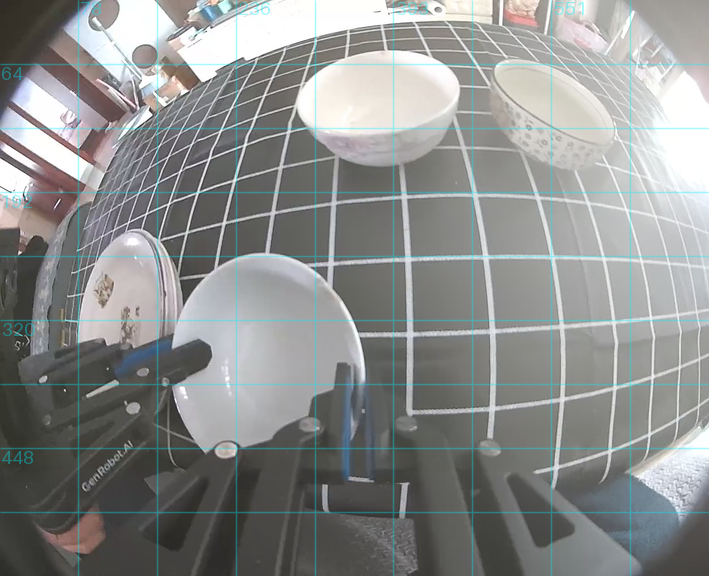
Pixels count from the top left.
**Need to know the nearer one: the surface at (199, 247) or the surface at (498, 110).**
the surface at (498, 110)

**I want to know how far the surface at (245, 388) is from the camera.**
about 148 millimetres

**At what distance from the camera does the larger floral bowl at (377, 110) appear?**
about 174 millimetres

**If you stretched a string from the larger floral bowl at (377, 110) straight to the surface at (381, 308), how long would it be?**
about 155 millimetres

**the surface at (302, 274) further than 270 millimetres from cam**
nope

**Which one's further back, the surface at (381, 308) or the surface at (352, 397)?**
the surface at (381, 308)

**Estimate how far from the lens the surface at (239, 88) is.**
about 270 millimetres

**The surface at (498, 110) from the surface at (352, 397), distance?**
about 202 millimetres

